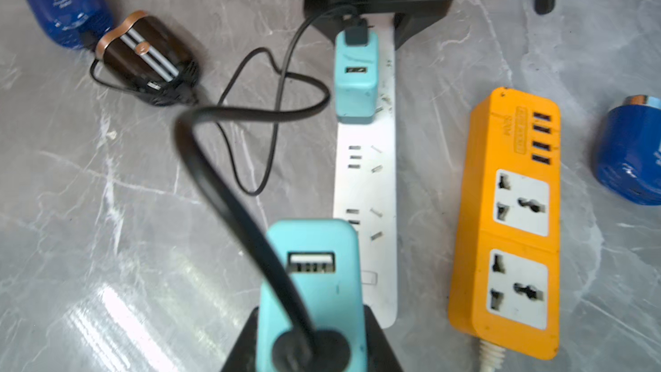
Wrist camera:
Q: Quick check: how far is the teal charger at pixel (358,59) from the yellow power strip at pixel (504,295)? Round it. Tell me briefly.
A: ~15 centimetres
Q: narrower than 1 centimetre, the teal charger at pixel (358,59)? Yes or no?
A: No.
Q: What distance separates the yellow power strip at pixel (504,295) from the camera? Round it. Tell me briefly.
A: Depth: 17 centimetres.
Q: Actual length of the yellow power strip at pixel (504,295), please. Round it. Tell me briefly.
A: Somewhere around 16 centimetres.
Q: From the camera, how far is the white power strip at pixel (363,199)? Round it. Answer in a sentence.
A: The camera is 20 centimetres from the white power strip at pixel (363,199).
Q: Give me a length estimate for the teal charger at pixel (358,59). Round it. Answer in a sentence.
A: It comes to about 5 centimetres.
